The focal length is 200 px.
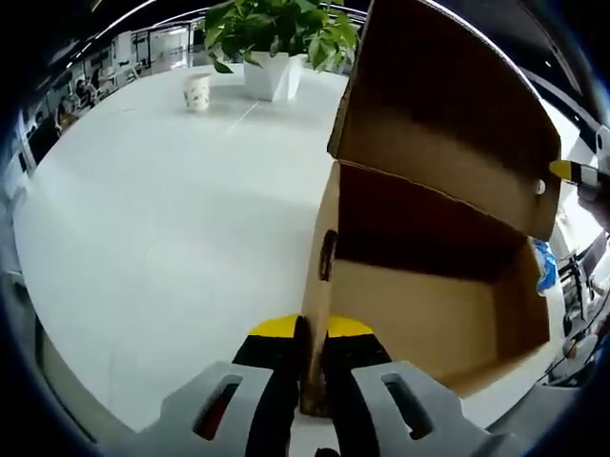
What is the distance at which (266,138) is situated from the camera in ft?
0.991

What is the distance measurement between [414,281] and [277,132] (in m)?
0.306

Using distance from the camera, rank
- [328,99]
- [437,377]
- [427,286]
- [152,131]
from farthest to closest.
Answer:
[328,99], [152,131], [427,286], [437,377]

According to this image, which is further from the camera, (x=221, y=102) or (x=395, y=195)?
(x=221, y=102)

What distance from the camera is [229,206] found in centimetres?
21.2

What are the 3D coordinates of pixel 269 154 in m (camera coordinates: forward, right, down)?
(0.277, -0.064, -0.105)

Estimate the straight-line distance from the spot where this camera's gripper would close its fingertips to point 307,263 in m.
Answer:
0.067

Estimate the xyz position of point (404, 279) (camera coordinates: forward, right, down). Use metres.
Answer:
(0.188, 0.095, 0.055)

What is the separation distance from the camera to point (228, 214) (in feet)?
0.673

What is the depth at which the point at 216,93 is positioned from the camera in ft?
1.368

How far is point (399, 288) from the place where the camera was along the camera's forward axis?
0.601 feet

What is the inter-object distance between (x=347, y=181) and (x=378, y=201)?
0.034m

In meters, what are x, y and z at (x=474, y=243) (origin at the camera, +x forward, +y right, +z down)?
(0.182, 0.193, 0.020)

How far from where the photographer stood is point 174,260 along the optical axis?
163mm

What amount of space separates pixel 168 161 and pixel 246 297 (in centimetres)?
24.4

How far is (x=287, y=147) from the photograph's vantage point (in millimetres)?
296

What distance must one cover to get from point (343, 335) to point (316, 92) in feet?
1.995

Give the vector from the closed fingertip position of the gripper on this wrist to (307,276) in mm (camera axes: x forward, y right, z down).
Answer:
(55, -2, -5)

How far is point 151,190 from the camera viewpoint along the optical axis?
0.665ft

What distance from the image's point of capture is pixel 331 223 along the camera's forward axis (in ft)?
0.374

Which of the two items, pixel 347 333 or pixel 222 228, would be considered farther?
pixel 222 228

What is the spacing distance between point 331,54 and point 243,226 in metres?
0.380

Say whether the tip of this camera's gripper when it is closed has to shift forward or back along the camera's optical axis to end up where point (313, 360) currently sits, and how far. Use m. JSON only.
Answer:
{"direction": "back", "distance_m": 0.051}

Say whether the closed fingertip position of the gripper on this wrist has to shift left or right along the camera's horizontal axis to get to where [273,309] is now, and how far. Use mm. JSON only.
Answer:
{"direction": "left", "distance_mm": 31}

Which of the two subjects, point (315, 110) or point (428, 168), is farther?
point (315, 110)

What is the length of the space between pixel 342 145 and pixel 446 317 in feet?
0.674

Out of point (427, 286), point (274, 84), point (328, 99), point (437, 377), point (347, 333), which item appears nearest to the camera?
point (347, 333)
